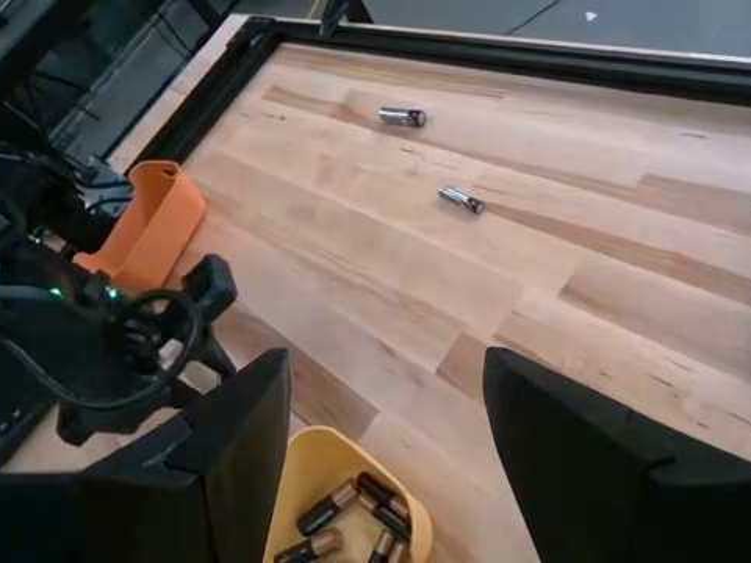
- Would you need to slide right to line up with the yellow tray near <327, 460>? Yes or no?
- No
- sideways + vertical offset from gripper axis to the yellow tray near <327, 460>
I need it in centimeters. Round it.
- It's 2 cm to the left and 17 cm down in the gripper's frame.
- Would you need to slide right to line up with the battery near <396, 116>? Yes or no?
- Yes
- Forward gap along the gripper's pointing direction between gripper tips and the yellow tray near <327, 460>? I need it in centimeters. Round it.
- 18 cm in the pointing direction.
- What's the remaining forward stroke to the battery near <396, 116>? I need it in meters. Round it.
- About 0.43 m.
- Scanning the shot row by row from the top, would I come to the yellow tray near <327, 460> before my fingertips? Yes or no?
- No.
